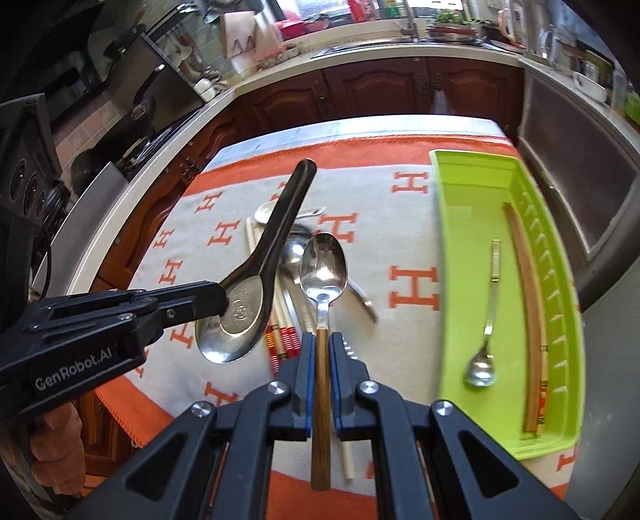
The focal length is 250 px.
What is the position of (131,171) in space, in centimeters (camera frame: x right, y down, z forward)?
(-53.7, -29.7, 49.2)

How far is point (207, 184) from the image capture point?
454 mm

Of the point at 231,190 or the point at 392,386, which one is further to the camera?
the point at 231,190

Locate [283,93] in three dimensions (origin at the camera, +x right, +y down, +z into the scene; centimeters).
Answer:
(-14.1, -68.0, 71.8)

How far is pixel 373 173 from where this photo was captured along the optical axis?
12.25 inches

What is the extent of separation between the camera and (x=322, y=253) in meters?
0.147

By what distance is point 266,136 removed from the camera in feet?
1.664

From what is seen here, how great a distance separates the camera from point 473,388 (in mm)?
149

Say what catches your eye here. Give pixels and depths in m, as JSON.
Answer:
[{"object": "teaspoon", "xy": [323, 272], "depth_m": 0.143}, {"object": "small spoon", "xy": [486, 332], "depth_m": 0.167}, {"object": "tray", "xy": [460, 240], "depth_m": 0.218}]

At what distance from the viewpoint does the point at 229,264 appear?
0.300 metres

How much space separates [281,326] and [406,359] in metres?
0.116

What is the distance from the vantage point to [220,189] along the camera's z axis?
0.421m

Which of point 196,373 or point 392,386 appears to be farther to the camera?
point 196,373

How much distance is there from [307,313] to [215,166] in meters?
0.473

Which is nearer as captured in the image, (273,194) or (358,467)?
(358,467)

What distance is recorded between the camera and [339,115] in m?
0.780

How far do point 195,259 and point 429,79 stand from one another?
2.907 feet

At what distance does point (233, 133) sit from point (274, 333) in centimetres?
85.2
